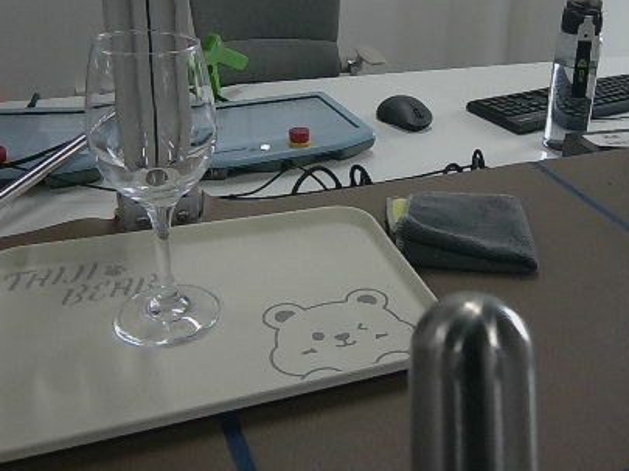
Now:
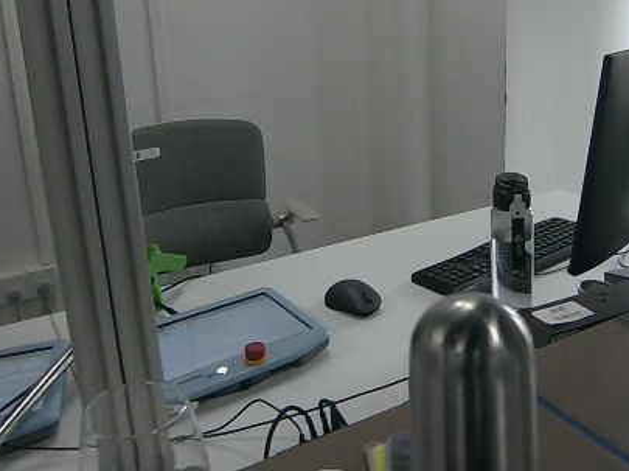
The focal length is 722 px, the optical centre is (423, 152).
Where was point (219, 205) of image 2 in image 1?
[291, 42]
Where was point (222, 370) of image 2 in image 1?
[265, 147]
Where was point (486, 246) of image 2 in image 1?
[548, 88]
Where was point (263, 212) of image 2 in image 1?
[332, 54]
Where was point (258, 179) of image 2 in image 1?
[331, 22]
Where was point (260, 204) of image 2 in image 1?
[330, 46]
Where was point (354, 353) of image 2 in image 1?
[396, 156]
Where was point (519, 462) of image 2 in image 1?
on the gripper
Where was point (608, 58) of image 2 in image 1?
out of view
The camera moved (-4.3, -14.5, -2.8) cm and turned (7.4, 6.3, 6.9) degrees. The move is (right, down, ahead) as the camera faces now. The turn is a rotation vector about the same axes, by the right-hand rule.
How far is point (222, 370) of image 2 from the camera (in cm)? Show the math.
Match in image 1: (265, 147)
Lens distortion: small
Corrected for the turn = (265, 147) rotated by (-7.4, -6.3, -6.9) degrees = (184, 267)
Parallax in y = 267 − 370 = -103 px
Pixels from centre = 267 − 152 = 115 px
Depth = (focal length × move down − pixels from centre × move ahead) / parallax = (722 × (-14.5) − 115 × (-2.8)) / (-103) = (-10469 − (-322)) / (-103) = -10147 / (-103) = 98.5 cm
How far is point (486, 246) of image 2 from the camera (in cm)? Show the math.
Match in image 1: (548, 88)
Lens distortion: small
Corrected for the turn = (548, 88) rotated by (-7.4, -6.3, -6.9) degrees = (464, 172)
Parallax in y = 172 − 246 = -74 px
Pixels from centre = 172 − 152 = 20 px
Depth = (focal length × move down − pixels from centre × move ahead) / parallax = (722 × (-14.5) − 20 × (-2.8)) / (-74) = (-10469 − (-56)) / (-74) = -10413 / (-74) = 140.7 cm
